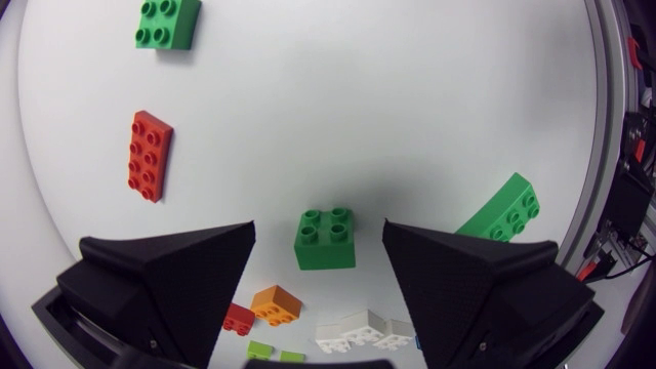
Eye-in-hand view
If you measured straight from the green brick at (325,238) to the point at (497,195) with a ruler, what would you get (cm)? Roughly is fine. Approximately 12cm
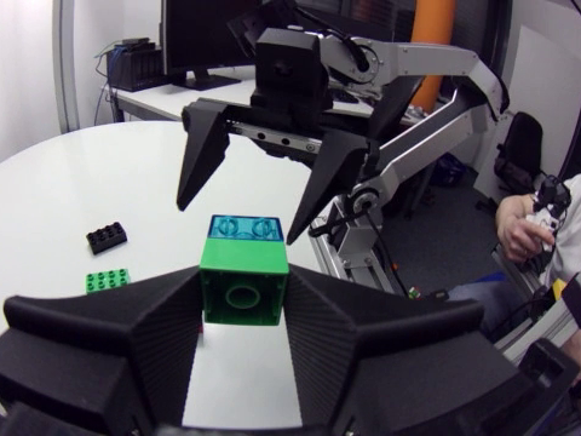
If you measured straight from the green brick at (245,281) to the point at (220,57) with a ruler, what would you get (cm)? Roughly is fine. Approximately 137cm
